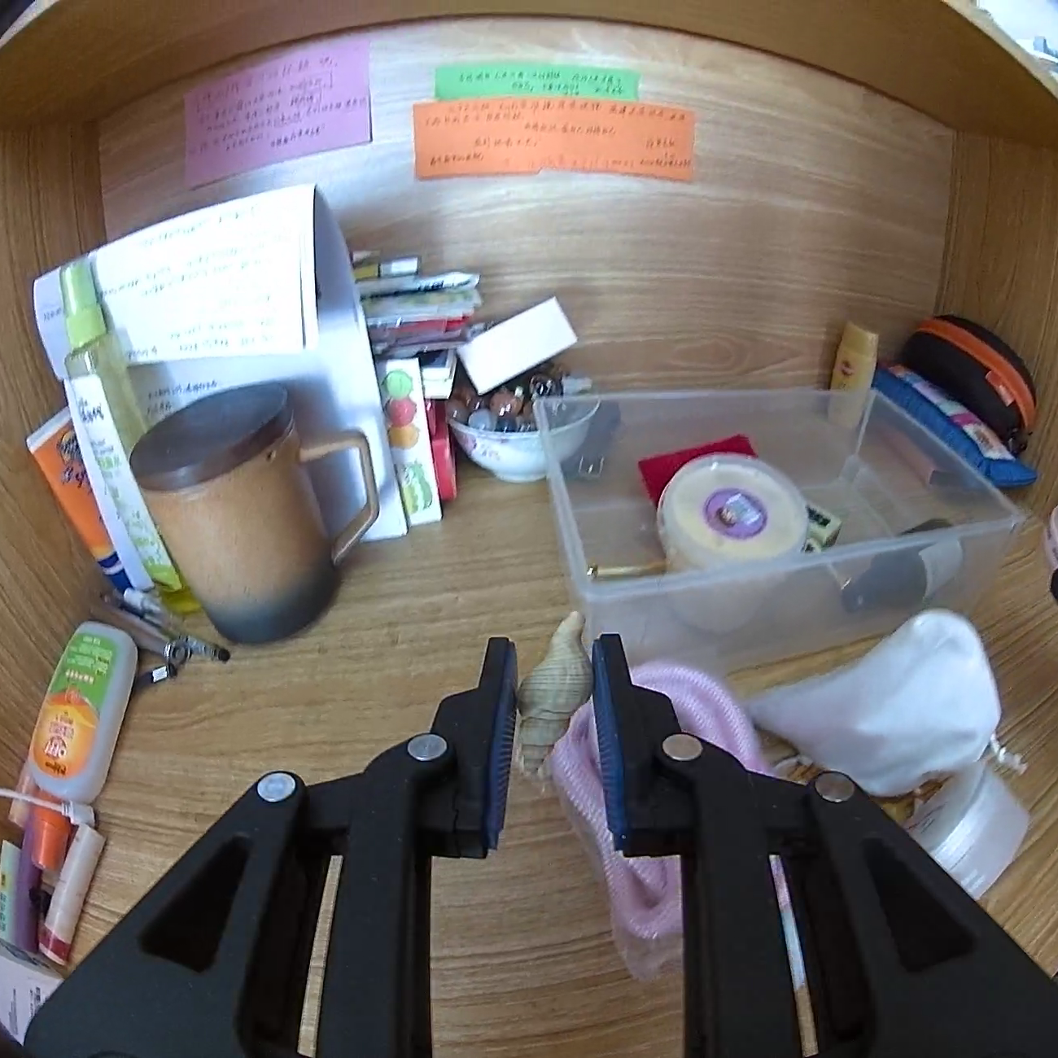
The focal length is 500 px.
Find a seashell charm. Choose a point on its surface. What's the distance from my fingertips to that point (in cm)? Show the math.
Where the fingertips would meet: at (556, 656), depth ≈ 13.1 cm
Seashell charm: at (559, 684), depth ≈ 11.4 cm
Forward = object depth − fingertip depth = 11.4 − 13.1 = -1.7 cm
Right of the fingertips ≈ 0.1 cm
Down from the fingertips ≈ 0.3 cm
Straight-line distance = √(forward² + right² + down²) = √((-1.7)² + 0.1² + 0.3²) = 1.7 cm
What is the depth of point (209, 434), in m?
0.18
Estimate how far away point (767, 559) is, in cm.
17.7
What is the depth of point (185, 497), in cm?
17.0
